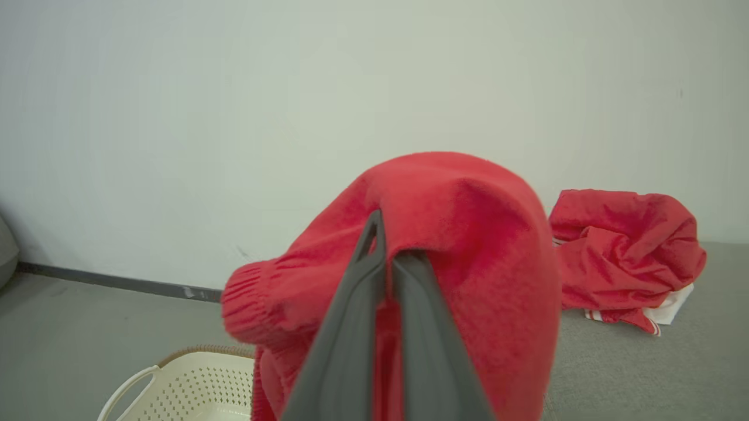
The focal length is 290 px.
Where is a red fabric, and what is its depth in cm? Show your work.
Location: (633, 256)
Endpoints: (621, 320), (631, 192)
Size in pixels = √((631 - 621)² + (320 - 192)²) = 128 px
Physical size ≈ 13.0 cm
Depth = focal length × physical size / size in pixels = 290 × 13.0 / 128 = 29.5 cm
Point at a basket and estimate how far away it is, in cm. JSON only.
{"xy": [199, 389], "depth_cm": 52.9}
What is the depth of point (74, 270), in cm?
83.6
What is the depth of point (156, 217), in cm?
69.6
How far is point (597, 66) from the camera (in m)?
0.43
